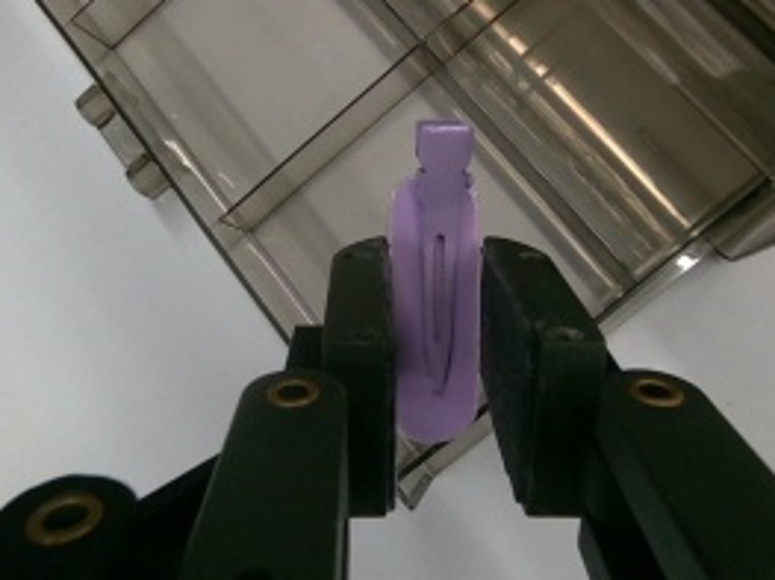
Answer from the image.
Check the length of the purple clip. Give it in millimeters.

44 mm.

